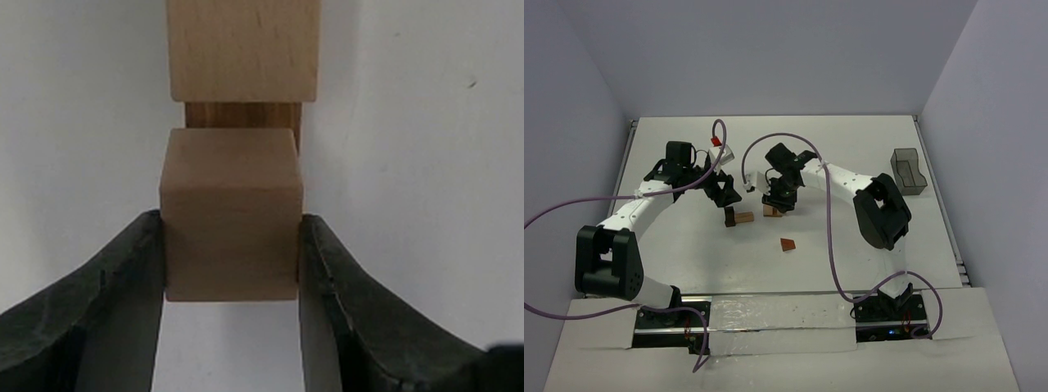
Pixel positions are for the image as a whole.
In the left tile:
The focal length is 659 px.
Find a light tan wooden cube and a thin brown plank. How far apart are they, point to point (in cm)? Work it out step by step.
Light tan wooden cube: at (231, 187), depth ≈ 13.5 cm
Thin brown plank: at (242, 116), depth ≈ 14.8 cm
Gap in the image plane ≈ 1.5 cm
Depth gap = 14.8 - 13.5 = 1.3 cm
Total distance = √(gap in the image plane² + depth gap²) = √(1.5² + 1.3²) = 2.0 cm
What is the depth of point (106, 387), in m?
0.091
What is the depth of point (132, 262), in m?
0.110
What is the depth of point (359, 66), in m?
0.176
